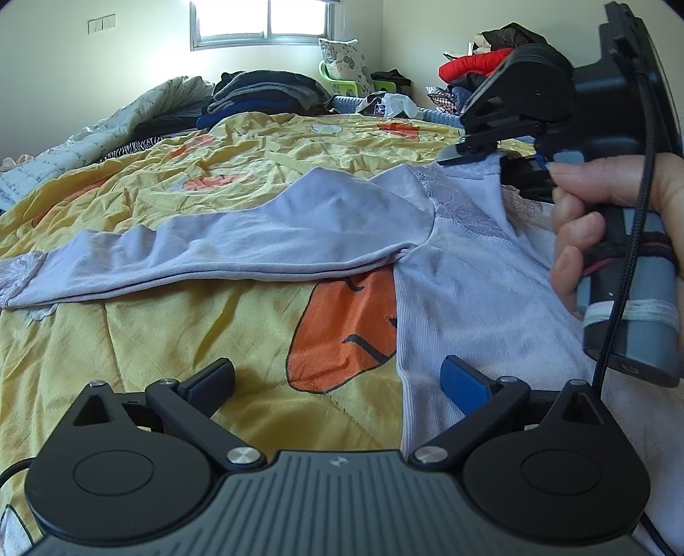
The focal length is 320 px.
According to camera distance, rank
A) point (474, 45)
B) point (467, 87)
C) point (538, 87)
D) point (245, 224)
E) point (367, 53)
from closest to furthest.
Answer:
1. point (538, 87)
2. point (245, 224)
3. point (467, 87)
4. point (474, 45)
5. point (367, 53)

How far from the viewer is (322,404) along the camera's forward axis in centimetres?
13.3

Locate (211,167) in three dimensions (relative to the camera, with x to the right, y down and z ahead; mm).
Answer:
(-172, -160, 393)

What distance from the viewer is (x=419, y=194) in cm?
28.6

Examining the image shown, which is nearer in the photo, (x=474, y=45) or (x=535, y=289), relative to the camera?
(x=535, y=289)

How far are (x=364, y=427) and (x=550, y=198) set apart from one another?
0.192m

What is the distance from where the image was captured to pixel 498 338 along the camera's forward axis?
160 millimetres

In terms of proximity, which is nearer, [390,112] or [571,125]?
[571,125]

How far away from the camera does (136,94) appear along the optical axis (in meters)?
1.383

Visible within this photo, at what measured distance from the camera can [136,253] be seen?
0.223 meters

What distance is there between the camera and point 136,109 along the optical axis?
750mm

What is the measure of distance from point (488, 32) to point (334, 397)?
80.98 inches

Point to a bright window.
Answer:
(265, 19)

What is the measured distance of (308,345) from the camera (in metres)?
0.159

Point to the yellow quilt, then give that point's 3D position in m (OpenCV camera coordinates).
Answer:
(170, 342), at (-0.091, 0.031, 0.156)

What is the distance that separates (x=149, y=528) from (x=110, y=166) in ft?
2.095

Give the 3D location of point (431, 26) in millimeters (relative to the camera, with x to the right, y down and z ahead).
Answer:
(741, -2044, 1837)

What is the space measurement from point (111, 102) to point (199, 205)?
1863 millimetres

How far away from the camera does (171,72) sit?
4.764 ft
